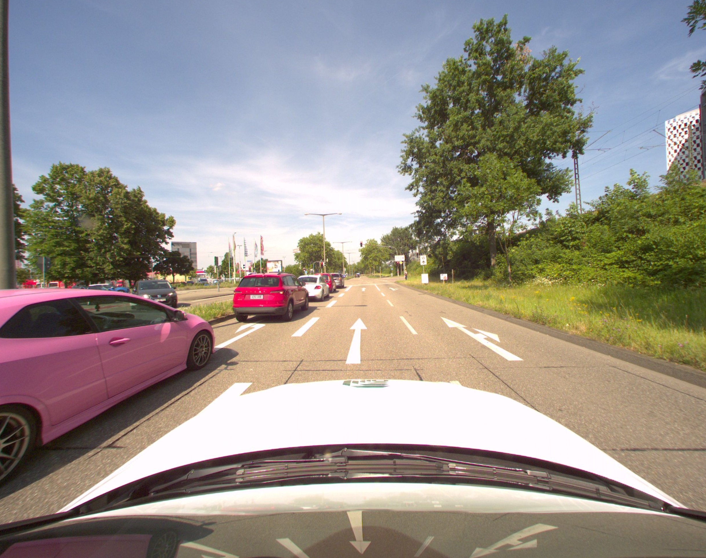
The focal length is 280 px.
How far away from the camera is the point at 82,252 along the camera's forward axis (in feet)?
159

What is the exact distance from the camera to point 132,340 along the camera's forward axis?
3341mm

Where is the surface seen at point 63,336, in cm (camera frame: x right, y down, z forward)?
(-267, 52, 268)

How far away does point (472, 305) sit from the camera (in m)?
11.2

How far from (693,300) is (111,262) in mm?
68292

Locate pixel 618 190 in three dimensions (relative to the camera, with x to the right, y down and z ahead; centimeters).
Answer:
(1633, -535, 1651)

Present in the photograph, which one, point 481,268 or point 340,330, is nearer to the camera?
point 340,330

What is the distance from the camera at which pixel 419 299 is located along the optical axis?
1601cm

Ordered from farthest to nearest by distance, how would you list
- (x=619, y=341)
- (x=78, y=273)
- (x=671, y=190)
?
(x=78, y=273), (x=671, y=190), (x=619, y=341)

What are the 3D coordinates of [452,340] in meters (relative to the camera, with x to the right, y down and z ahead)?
(2.22, 1.35, 6.16)

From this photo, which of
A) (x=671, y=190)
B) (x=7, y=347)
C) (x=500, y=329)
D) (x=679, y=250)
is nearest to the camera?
(x=7, y=347)

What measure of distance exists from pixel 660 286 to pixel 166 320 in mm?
13759

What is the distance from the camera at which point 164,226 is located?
62672 mm

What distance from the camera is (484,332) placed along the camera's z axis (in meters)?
6.81

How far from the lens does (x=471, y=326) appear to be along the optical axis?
7.63 m

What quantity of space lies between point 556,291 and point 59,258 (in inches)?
2592

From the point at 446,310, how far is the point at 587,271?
811 centimetres

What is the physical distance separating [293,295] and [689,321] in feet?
33.3

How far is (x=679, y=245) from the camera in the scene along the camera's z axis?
362 inches

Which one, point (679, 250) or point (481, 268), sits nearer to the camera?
point (679, 250)

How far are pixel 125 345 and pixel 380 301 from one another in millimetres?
12700

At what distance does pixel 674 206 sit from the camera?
41.2 ft

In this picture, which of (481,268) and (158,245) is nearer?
(481,268)
